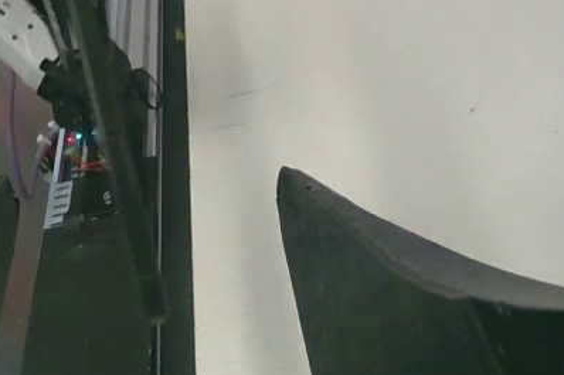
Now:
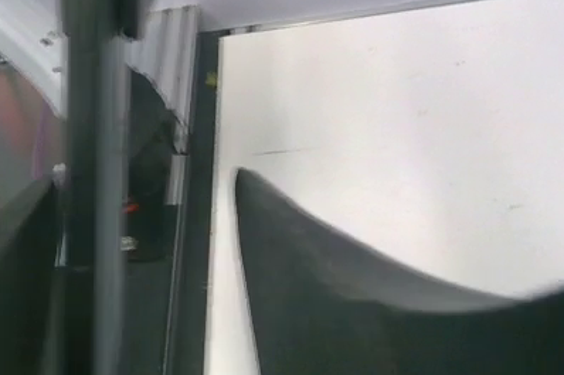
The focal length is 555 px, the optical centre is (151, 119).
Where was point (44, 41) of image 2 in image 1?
[0, 11]
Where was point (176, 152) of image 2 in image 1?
[150, 106]
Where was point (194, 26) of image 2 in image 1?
out of view
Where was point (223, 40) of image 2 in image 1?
out of view
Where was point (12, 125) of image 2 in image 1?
out of view
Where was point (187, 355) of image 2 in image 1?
[176, 292]
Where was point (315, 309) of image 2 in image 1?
on the gripper
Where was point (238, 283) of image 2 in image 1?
[218, 219]
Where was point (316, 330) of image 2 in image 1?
on the gripper
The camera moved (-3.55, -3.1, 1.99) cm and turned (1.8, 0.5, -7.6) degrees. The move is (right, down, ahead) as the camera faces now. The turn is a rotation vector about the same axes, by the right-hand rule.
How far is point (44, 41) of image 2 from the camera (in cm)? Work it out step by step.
Same point in image 1: (0, 11)
Lens distortion: small
Without the rotation = (0, 11) rotated by (-1.8, -0.5, 7.6) degrees = (10, 9)
Shift in x = 10 - 44 = -34 px
Pixels from centre = 10 - 151 = -141 px
Depth = (focal length * move right - pixels from centre * move ahead) / shift = (555 * (-3.55) - (-141) * 1.99) / (-34) = (-1970.25 - (-280.59)) / (-34) = -1689.66 / (-34) = 49.7 cm
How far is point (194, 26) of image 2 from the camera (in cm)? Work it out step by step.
Same point in image 1: out of view, so can't triangulate
Depth by eye ~ 79.3 cm
